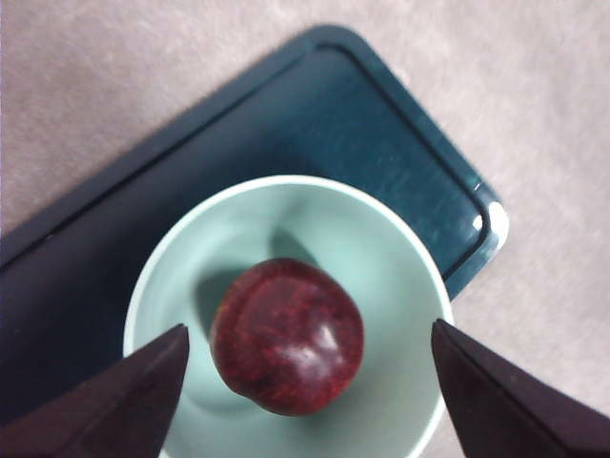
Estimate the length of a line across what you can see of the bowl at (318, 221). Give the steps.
Actual span: about 12.1 cm
Opposite edges: (127, 316), (451, 316)
Span in the image = 451 - 127 = 324 px
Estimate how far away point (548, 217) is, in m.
0.263
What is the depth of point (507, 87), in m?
0.274
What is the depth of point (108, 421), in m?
0.083
